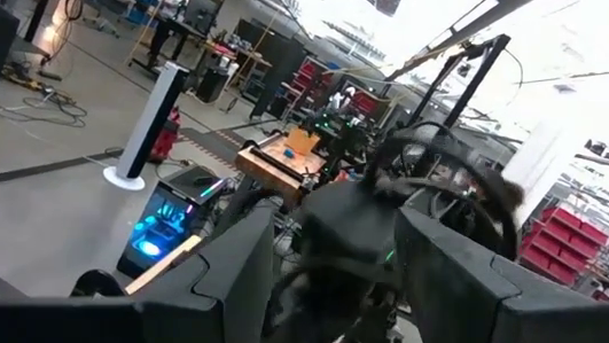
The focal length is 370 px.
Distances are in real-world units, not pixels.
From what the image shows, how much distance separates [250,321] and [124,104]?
4406 mm

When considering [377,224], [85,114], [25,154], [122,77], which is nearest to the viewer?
[377,224]

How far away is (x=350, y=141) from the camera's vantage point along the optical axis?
1.76 m

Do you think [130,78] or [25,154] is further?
[130,78]

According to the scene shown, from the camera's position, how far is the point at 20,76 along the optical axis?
3161 millimetres

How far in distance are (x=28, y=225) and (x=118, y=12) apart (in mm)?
4226

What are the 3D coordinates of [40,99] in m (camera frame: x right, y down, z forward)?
(-2.208, -0.605, 3.059)

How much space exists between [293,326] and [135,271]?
1846mm

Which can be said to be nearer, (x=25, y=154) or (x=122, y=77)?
(x=25, y=154)

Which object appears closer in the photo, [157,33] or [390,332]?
[390,332]

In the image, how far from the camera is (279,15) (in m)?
5.10

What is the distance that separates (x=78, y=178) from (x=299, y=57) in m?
3.60

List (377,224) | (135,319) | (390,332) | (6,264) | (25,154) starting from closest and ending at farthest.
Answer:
1. (135,319)
2. (377,224)
3. (390,332)
4. (6,264)
5. (25,154)

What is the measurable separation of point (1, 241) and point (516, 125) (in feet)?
17.48

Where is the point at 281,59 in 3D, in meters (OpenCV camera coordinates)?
(-0.330, -1.616, 5.295)

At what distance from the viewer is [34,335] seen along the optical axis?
1.37 inches

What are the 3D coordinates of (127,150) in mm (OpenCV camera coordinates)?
(-1220, -144, 2552)

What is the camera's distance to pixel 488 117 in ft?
16.12

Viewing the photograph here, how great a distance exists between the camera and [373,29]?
495.7 cm

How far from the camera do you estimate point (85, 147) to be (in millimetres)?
2773

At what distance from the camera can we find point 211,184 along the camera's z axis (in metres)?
2.00

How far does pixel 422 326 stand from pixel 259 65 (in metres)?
5.53

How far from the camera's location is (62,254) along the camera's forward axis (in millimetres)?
1770
